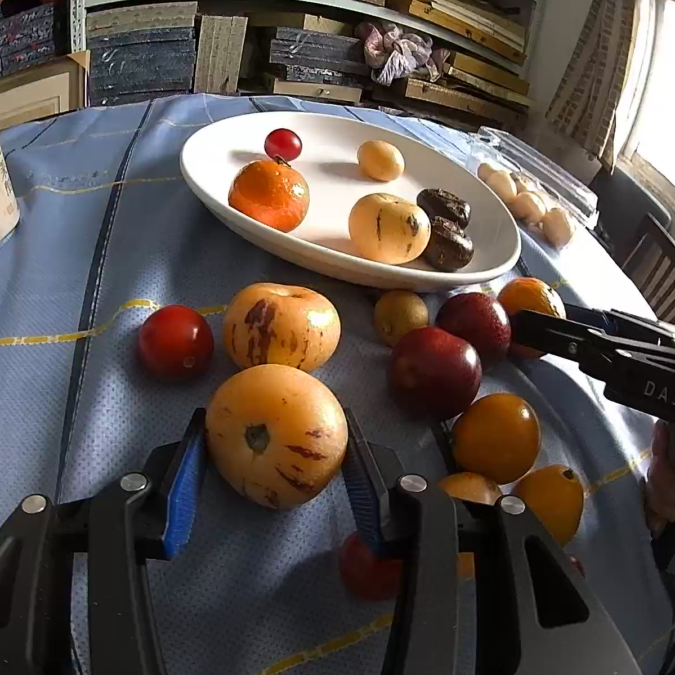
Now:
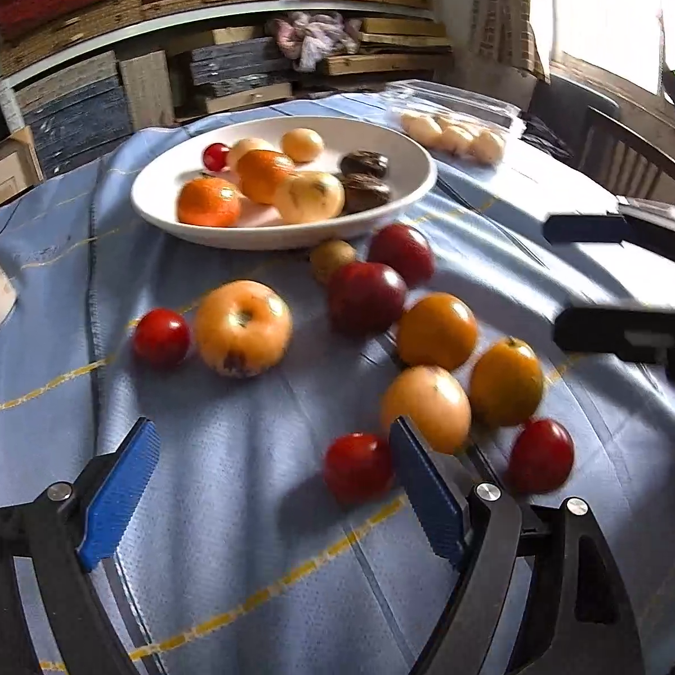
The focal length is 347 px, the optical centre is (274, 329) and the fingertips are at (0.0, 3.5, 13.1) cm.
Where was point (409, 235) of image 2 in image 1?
[494, 311]
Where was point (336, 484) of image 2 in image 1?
[351, 576]
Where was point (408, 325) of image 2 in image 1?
[475, 422]
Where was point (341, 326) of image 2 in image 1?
[403, 398]
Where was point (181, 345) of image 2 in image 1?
[199, 357]
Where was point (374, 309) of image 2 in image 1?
[444, 391]
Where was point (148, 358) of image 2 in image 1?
[155, 364]
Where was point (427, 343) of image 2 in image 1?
[487, 447]
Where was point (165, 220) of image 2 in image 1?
[211, 196]
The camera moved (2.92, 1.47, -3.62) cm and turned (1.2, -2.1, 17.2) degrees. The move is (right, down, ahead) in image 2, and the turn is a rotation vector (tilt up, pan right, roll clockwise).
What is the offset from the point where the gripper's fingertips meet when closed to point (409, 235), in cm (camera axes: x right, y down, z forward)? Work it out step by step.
In image 1: (494, 311)
Lens distortion: too large to triangulate
Depth by eye ≈ 17.6 cm
Right of the camera ≈ 7.5 cm
Down from the camera ≈ -5.2 cm
Offset = (right, down, depth) − fingertips = (7.5, -5.2, 17.6) − (0.0, 3.5, 13.1) = (7.5, -8.7, 4.5) cm
Between the fingers? no
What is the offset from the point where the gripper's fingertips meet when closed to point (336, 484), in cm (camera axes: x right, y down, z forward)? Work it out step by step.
In image 1: (351, 576)
Lens distortion: too large to triangulate
Depth by eye ≈ 11.7 cm
Right of the camera ≈ 2.3 cm
Down from the camera ≈ 5.7 cm
Offset = (right, down, depth) − fingertips = (2.3, 5.7, 11.7) − (0.0, 3.5, 13.1) = (2.3, 2.2, -1.4) cm
Between the fingers? maybe
